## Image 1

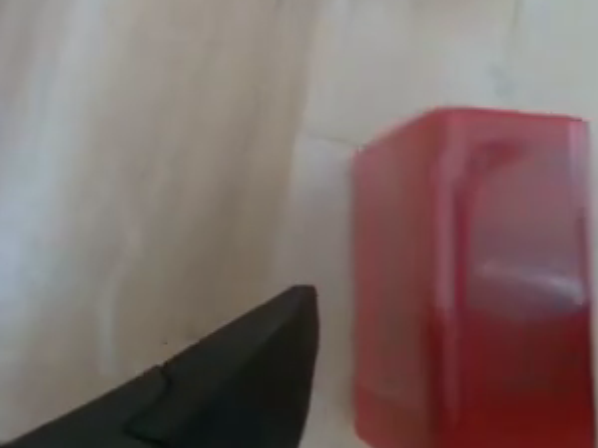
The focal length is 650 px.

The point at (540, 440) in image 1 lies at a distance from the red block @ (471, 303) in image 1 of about 23 millimeters.
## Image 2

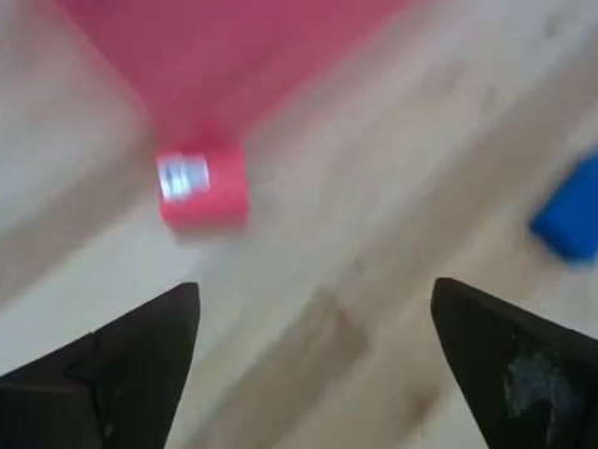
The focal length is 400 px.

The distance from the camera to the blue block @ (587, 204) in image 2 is 229 millimeters.
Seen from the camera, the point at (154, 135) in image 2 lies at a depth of 211 millimeters.
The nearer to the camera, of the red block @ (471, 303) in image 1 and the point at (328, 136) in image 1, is the red block @ (471, 303) in image 1.
